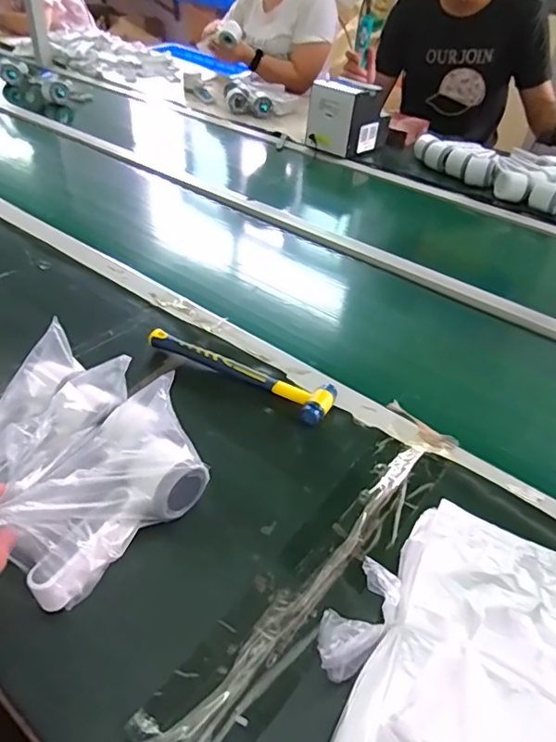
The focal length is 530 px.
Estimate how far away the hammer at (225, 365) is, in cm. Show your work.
Edges: (150, 345), (333, 406)
Real size across the line of sight ≈ 23.4 cm
Apparent size = √((333 - 150)² + (406 - 345)²) = 193 px
Distance = focal length × real size / apparent size = 530 × 23.4 / 193 = 64.3 cm
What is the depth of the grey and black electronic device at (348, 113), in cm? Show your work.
Edges: (342, 77), (342, 158)
Real size across the line of sight ≈ 19.5 cm
Apparent size = 158 - 77 = 81 px
Distance = focal length × real size / apparent size = 530 × 19.5 / 81 = 127.6 cm
